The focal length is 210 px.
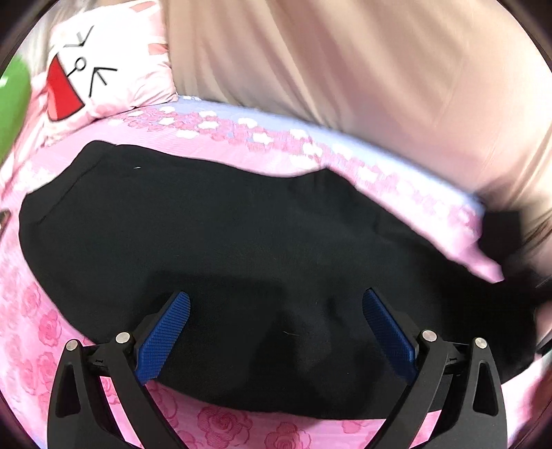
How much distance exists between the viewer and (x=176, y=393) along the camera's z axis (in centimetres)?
8.2

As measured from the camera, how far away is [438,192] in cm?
39.4

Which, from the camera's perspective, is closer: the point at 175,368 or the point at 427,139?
the point at 175,368

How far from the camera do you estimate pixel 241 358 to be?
0.350 ft

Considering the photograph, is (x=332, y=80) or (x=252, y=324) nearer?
(x=252, y=324)

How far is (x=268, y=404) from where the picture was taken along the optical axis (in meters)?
0.091

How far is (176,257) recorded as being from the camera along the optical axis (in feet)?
0.463

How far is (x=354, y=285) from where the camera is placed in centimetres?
15.9

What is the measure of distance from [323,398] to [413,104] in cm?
46.7

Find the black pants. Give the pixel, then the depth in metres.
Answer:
(224, 235), 0.167 metres

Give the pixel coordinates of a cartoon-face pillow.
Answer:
(104,69)

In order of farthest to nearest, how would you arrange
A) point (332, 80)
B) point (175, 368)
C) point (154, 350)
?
point (332, 80) > point (175, 368) > point (154, 350)

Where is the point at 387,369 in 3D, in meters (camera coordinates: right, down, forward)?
(0.081, 0.099, 0.113)

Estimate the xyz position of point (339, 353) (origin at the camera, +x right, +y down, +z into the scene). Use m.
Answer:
(0.043, 0.081, 0.120)

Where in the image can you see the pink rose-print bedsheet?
[38, 328]

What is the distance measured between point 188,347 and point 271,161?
0.253m

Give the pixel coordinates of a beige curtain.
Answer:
(345,62)

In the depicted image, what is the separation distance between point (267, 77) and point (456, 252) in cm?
50.5

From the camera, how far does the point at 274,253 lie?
6.53 inches

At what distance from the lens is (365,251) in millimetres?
186

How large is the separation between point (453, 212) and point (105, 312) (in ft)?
1.916
